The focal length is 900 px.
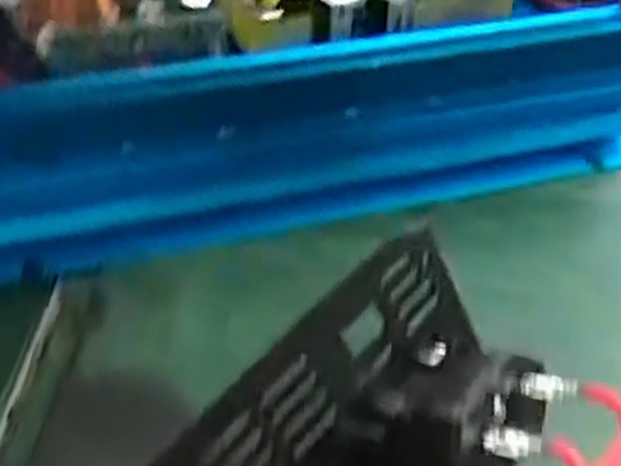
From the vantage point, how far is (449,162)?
327mm

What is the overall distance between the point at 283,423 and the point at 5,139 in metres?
0.12

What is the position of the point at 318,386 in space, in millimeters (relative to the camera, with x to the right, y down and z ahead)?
(2, 36, 210)

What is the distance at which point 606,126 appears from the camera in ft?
1.13

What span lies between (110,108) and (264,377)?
0.345 ft

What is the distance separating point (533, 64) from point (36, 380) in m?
0.19

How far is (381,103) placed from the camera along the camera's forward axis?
0.976 ft

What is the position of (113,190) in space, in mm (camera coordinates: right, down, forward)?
(-62, -13, 284)

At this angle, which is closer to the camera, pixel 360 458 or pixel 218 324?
pixel 360 458

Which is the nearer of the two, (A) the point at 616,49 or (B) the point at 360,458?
(B) the point at 360,458

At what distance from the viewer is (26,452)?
23.2 centimetres

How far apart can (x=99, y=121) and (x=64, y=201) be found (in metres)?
0.03

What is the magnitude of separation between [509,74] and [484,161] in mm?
36

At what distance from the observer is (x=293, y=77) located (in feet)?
0.92

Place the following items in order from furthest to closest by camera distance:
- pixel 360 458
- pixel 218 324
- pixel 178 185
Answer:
pixel 178 185 → pixel 218 324 → pixel 360 458

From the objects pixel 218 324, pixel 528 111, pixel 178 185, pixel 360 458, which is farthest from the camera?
pixel 528 111

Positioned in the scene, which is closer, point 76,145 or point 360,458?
point 360,458

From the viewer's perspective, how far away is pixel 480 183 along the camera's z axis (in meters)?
0.34

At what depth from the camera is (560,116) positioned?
33.3 centimetres

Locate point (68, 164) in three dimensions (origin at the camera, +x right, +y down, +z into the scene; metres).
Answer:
(-0.074, -0.021, 0.273)

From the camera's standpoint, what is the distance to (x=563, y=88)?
0.32 m

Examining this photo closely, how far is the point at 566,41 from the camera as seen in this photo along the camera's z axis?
1.009ft

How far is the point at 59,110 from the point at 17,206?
0.120 ft
